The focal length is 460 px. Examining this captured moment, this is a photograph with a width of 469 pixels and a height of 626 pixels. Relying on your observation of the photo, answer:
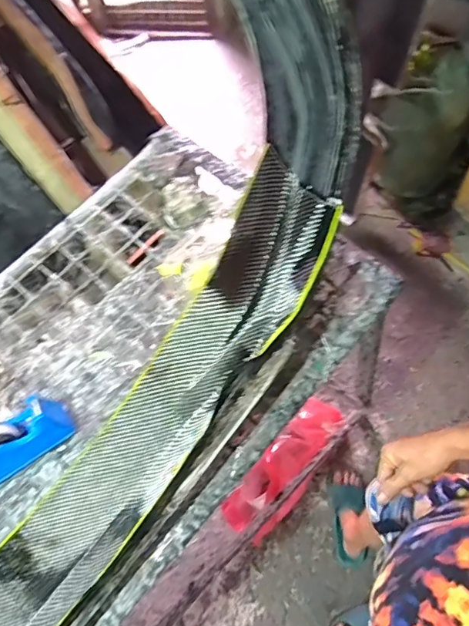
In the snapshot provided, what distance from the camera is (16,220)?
154.4 centimetres

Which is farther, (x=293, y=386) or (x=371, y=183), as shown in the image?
(x=371, y=183)

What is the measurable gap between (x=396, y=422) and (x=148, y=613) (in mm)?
932

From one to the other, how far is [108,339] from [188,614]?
3.052 feet

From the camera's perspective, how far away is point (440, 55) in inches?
62.75

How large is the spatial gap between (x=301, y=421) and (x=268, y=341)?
0.701m

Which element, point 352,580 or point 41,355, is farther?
point 352,580

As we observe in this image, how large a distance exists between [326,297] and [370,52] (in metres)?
1.030

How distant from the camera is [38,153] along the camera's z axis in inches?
56.23

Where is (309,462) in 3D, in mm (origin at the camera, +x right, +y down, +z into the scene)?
(213, 419, 1268)

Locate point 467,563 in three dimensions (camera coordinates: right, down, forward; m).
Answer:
(0.184, 0.197, 0.344)

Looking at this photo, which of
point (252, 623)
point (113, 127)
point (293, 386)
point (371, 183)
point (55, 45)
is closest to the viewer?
point (293, 386)

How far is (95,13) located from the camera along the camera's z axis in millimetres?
2389

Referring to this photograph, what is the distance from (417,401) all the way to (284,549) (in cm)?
63.2

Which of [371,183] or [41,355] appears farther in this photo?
[371,183]

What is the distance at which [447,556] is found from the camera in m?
0.379

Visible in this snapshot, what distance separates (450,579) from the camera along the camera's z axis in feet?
1.161

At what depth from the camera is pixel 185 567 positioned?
1.365 metres

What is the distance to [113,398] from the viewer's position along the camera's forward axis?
81.8cm

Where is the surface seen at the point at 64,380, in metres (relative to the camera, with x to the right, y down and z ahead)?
(-0.293, 0.117, 0.841)

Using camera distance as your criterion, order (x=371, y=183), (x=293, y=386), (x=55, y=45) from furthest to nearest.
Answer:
(x=371, y=183) > (x=55, y=45) > (x=293, y=386)

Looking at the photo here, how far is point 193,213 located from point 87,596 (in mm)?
632

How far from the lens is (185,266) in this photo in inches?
29.89
